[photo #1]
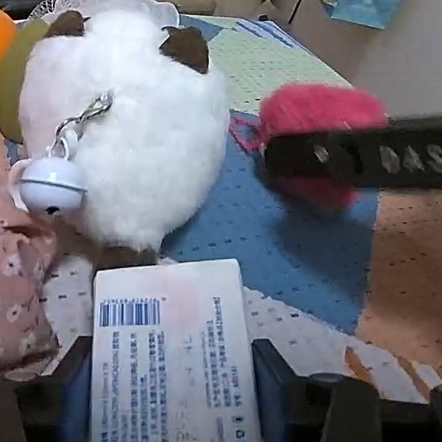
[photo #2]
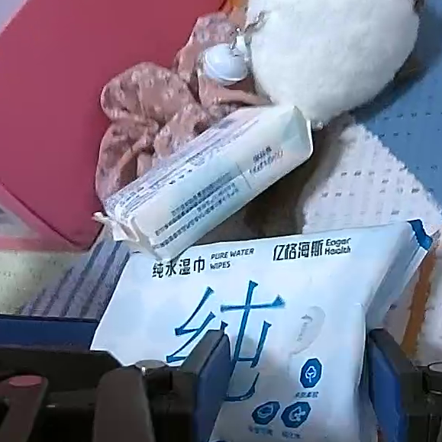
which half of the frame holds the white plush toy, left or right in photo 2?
right
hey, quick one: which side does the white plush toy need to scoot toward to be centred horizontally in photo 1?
right
